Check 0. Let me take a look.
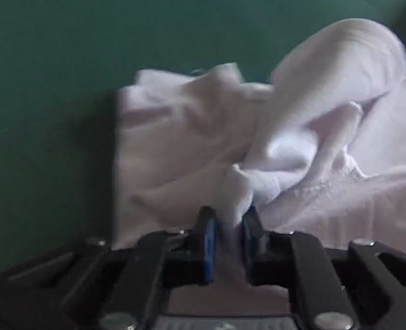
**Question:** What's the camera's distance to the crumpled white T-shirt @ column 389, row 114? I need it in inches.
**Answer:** 8 inches.

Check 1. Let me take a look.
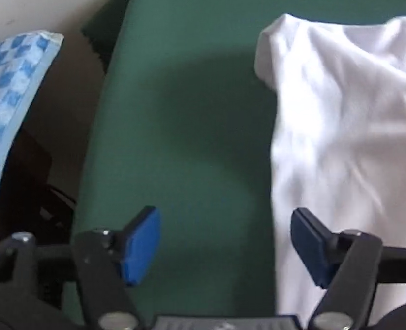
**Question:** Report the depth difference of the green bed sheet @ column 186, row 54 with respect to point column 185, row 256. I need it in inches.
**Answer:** 4 inches.

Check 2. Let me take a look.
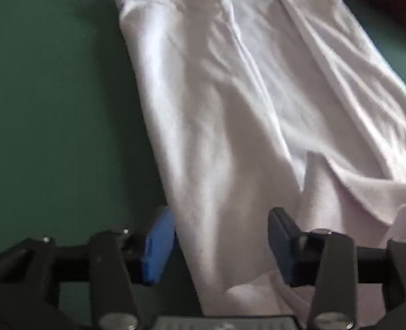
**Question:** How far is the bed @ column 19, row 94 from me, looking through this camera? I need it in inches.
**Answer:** 9 inches.

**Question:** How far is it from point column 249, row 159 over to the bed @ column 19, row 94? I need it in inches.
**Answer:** 7 inches.

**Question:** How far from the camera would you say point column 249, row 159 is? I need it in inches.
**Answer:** 9 inches.

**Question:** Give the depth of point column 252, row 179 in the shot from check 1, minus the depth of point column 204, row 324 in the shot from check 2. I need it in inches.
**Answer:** 6 inches.

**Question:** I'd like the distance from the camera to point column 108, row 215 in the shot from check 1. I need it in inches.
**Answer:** 9 inches.

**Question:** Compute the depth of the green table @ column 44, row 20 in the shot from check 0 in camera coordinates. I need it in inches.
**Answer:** 12 inches.

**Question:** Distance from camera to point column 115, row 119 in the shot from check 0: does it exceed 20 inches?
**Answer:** No.

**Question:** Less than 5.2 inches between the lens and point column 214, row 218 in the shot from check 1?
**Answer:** No.

